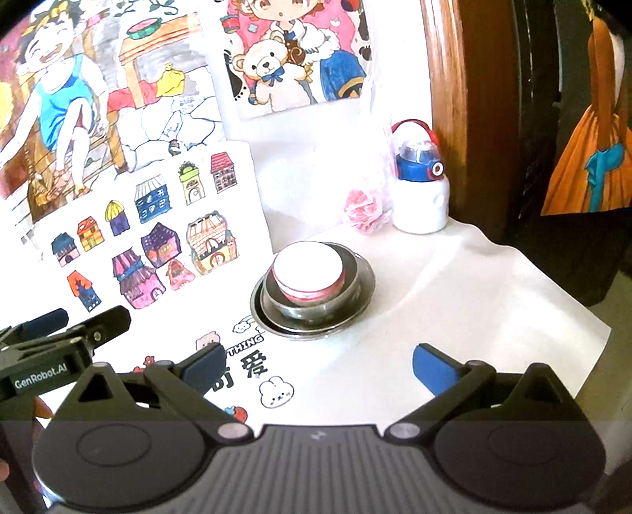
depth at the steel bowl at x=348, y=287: 13.7 inches
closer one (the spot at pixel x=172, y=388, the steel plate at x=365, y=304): the spot at pixel x=172, y=388
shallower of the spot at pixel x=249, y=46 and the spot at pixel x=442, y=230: the spot at pixel x=249, y=46
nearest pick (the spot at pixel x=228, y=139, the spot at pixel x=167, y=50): the spot at pixel x=167, y=50
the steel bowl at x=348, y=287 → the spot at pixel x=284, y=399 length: 5.9 inches
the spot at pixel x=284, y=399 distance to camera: 12.1 inches
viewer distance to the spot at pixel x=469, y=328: 13.2 inches
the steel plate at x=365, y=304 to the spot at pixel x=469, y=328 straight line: 5.5 inches
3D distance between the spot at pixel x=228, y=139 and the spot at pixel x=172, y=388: 16.1 inches
